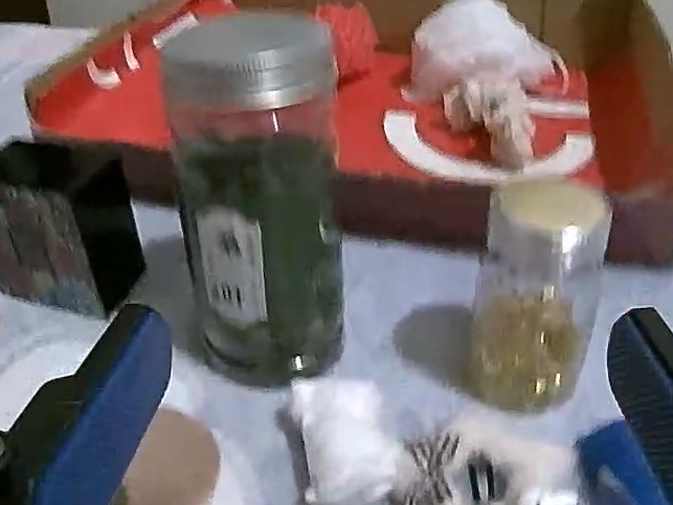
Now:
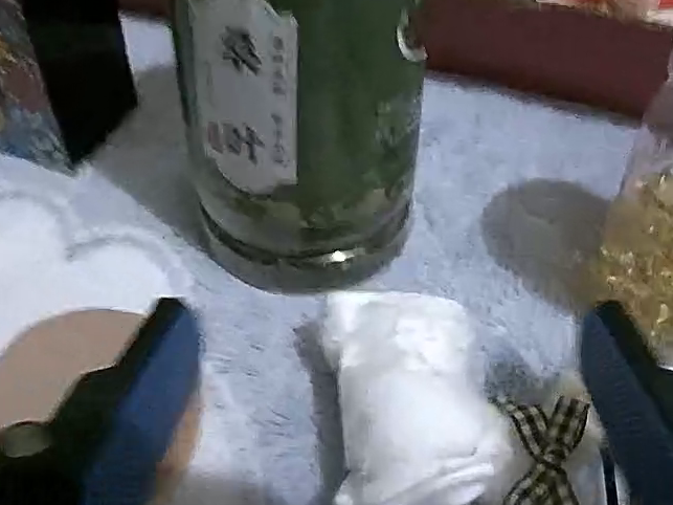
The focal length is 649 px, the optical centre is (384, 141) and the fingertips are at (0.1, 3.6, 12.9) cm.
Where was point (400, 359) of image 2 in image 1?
[336, 416]
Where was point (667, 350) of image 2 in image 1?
[513, 405]
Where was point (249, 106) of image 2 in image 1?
[236, 275]
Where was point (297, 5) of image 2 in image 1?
[260, 216]
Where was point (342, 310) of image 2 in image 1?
[302, 393]
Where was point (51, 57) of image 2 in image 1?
[91, 240]
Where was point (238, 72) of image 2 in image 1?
[228, 255]
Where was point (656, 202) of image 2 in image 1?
[501, 312]
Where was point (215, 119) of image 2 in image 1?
[215, 283]
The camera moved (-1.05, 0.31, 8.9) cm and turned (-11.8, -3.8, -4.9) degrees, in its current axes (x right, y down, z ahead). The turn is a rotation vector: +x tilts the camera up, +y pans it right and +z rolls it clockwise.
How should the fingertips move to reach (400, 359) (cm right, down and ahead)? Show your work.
Match in image 1: (336, 416)
Lens distortion: too large to triangulate
Estimated depth ≈ 11.8 cm
Right of the camera = (x − centre x) × depth / focal length = (400 − 384) × 11.8 / 649 = 0.3 cm
Down from the camera = (y − centre y) × depth / focal length = (359 − 141) × 11.8 / 649 = 4.0 cm
From the fingertips = (right, down, depth) − fingertips = (0.3, 4.0, 11.8) − (0.1, 3.6, 12.9) = (0.2, 0.4, -1.1) cm
Would closing now pinch that exact spot? yes
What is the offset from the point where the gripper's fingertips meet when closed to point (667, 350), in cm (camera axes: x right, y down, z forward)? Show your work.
Match in image 1: (513, 405)
Lens distortion: too large to triangulate
Estimated depth ≈ 13.8 cm
Right of the camera ≈ 6.7 cm
Down from the camera ≈ 5.0 cm
From the fingertips = (right, down, depth) − fingertips = (6.7, 5.0, 13.8) − (0.1, 3.6, 12.9) = (6.6, 1.4, 0.9) cm
Would closing now pinch that exact spot? no
